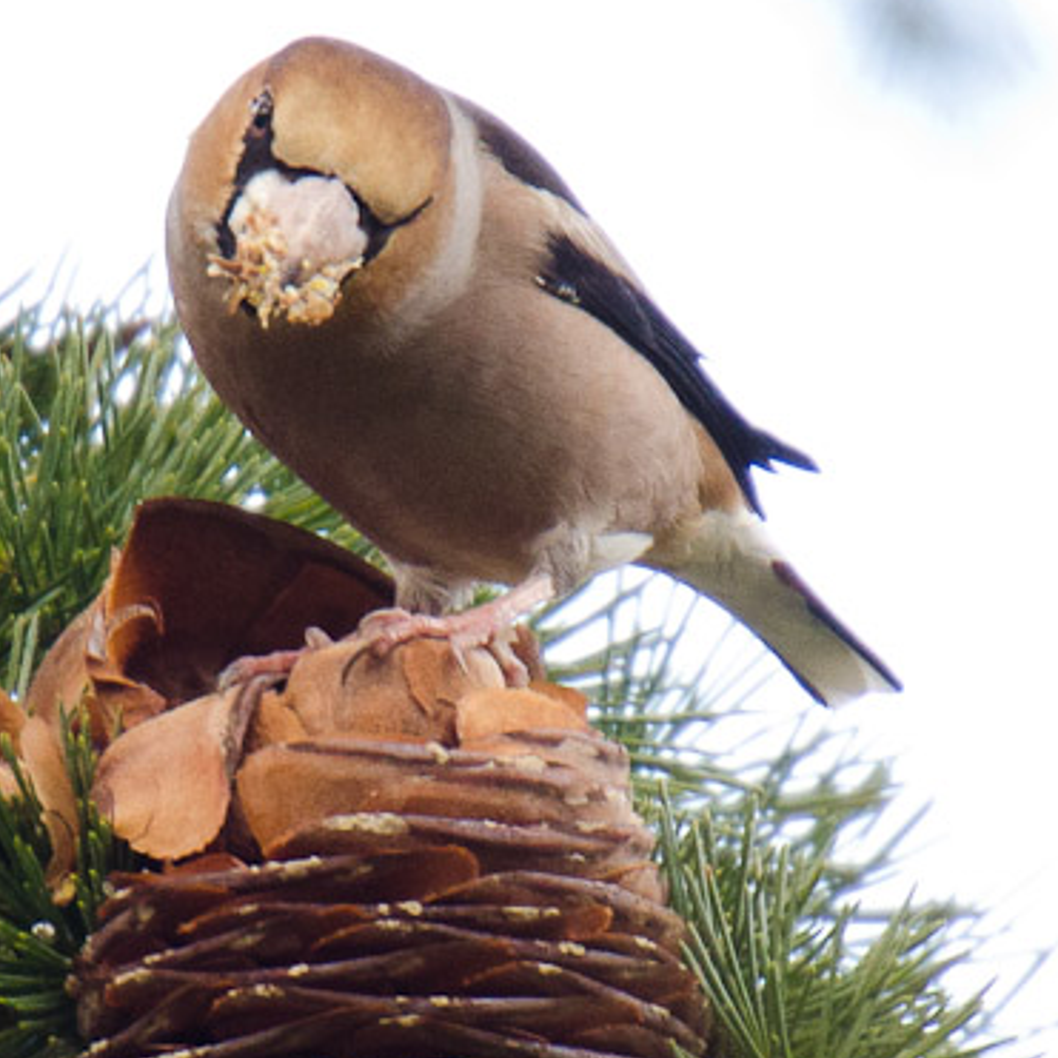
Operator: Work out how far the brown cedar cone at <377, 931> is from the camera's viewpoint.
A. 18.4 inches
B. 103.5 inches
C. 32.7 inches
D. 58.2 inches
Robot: A
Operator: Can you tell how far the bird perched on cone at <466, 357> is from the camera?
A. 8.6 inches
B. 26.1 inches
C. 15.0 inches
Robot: B
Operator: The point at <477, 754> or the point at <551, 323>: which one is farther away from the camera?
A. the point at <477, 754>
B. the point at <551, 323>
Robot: B
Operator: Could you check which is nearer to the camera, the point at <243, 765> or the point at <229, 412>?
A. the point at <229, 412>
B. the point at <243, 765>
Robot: B
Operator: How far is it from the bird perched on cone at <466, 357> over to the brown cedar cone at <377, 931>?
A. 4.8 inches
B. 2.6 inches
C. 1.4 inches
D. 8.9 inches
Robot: D
